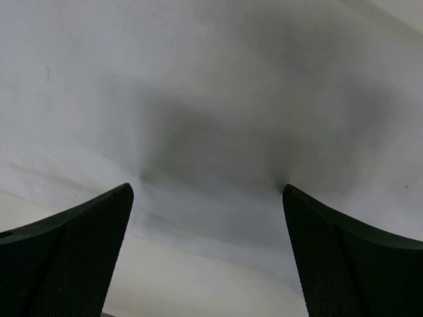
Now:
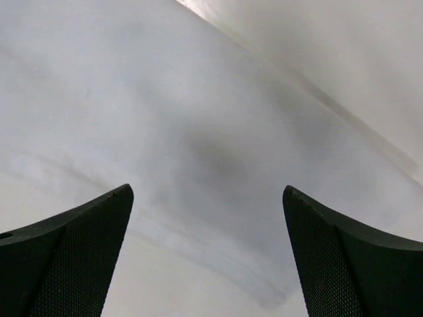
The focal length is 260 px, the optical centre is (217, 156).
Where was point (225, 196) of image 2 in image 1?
[315, 34]
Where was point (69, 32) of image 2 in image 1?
out of view
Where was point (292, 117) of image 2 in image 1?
out of view
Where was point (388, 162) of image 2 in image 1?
out of view
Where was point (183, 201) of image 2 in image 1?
[240, 66]
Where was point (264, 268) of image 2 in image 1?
[394, 165]
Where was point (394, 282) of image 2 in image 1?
on the gripper
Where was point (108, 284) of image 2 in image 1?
on the gripper
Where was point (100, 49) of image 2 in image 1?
out of view
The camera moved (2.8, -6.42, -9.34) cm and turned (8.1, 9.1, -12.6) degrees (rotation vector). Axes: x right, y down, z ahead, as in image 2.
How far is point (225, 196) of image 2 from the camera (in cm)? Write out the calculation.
Same point in image 1: (315, 34)
Lens distortion: small
With the camera's turn undone = (315, 34) rotated by (-8.1, -9.1, 12.6) degrees = (285, 98)
Shift in y = 98 - 196 = -98 px
Pixels from centre = 98 - 156 = -58 px
Depth = (focal length × move down - pixels from centre × move ahead) / shift = (260 × (-6.42) - (-58) × (-9.34)) / (-98) = (-1669.2 - 541.72) / (-98) = -2210.92 / (-98) = 22.6 cm
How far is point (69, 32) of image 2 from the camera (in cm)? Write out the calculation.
Same point in image 1: out of view, so can't triangulate
Estimated depth ≈ 17.4 cm
